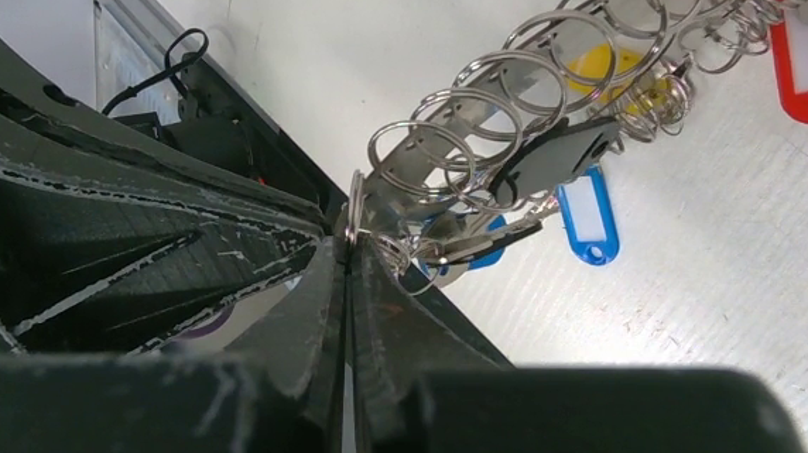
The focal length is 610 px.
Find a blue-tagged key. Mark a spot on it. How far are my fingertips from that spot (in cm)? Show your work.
Where the fingertips would meet: pixel (350, 246), depth ≈ 14.9 cm
Blue-tagged key: pixel (585, 203), depth ≈ 26.7 cm
Ahead = object depth - fingertip depth = 26.7 - 14.9 = 11.8 cm
Right of the fingertips ≈ 10.2 cm
Down from the fingertips ≈ -0.4 cm
Total distance = √(ahead² + right² + down²) = √(11.8² + 10.2² + (-0.4)²) = 15.6 cm
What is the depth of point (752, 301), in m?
0.225
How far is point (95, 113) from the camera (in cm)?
16.5
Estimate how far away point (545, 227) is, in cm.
28.7
